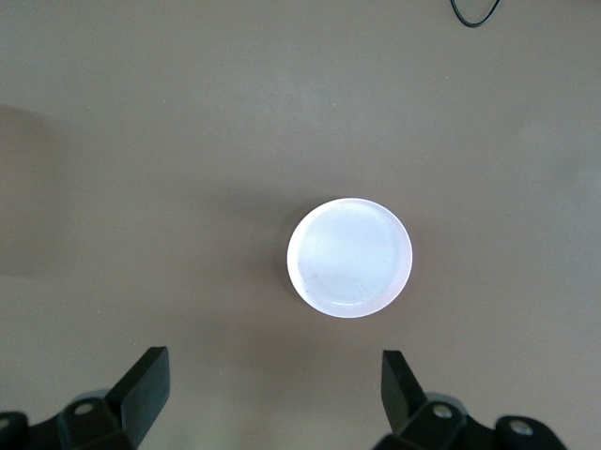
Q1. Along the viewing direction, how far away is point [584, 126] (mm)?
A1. About 513 mm.

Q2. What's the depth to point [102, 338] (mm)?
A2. About 593 mm.

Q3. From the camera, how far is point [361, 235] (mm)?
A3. About 544 mm.

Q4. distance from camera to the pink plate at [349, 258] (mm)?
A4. About 551 mm.

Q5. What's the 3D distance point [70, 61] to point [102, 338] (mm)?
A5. About 428 mm.

